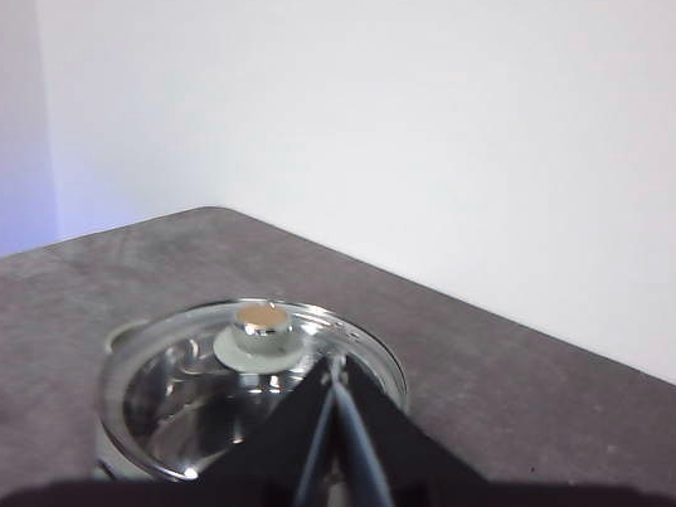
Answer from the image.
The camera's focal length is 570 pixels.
depth check: the spot at pixel (638, 361) vs the lid at (195, 383), which is farther
Answer: the spot at pixel (638, 361)
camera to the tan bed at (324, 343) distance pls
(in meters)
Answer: tan bed not visible
Give the pixel coordinates of the knob.
Answer: (262, 328)
